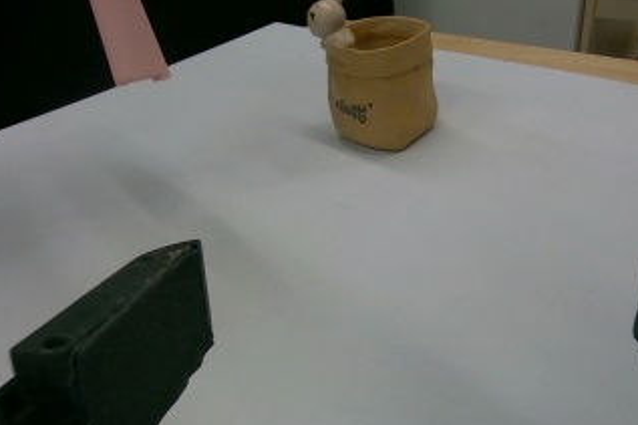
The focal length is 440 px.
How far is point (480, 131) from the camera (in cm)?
33.1
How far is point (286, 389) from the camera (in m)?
0.189
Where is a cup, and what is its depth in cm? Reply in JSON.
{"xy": [381, 81], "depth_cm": 29.3}
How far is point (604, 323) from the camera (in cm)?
18.9
